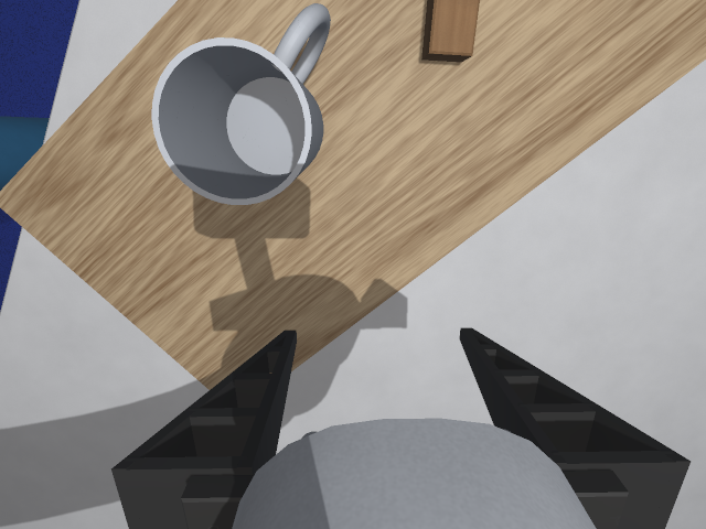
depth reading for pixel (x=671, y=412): 15.1 inches.
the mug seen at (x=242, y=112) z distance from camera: 11.1 inches.
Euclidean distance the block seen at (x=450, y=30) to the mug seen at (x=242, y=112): 5.9 inches.
